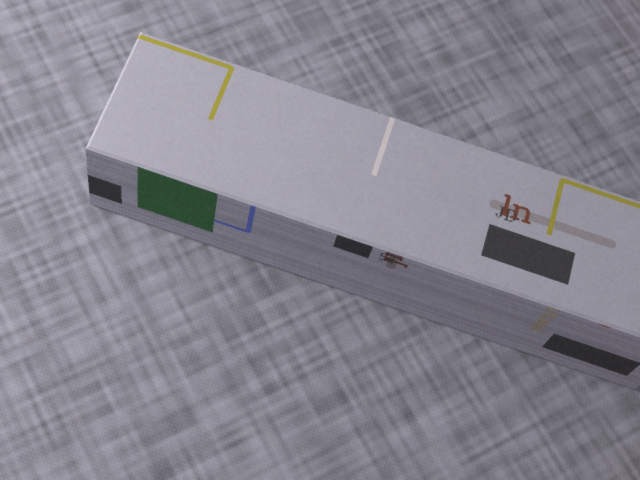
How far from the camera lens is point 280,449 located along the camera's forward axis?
0.352m

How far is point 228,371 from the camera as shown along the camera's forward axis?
360 millimetres

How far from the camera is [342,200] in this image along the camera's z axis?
348mm

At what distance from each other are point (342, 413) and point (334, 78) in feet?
0.400

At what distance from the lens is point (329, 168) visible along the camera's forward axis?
0.352 metres

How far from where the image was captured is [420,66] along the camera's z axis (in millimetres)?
419

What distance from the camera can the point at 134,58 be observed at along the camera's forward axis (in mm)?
359

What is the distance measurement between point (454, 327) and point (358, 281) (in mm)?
36

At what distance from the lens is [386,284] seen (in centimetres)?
36.3

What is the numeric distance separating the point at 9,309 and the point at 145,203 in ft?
0.173

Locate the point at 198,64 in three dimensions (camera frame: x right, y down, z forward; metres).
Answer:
(-0.038, -0.054, 0.362)

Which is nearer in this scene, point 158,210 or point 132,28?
point 158,210

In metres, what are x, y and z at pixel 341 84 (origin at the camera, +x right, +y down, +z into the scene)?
(0.008, -0.055, 0.411)

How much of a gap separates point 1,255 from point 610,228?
189 mm

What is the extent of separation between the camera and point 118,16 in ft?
1.345

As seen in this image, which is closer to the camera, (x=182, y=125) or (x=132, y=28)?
(x=182, y=125)

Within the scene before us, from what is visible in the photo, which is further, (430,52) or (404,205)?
(430,52)

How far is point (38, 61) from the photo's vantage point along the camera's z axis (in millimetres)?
398

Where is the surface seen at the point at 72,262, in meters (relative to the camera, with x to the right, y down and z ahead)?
(-0.078, 0.007, 0.368)

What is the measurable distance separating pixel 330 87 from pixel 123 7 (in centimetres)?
7.8

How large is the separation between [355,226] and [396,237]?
1.3cm
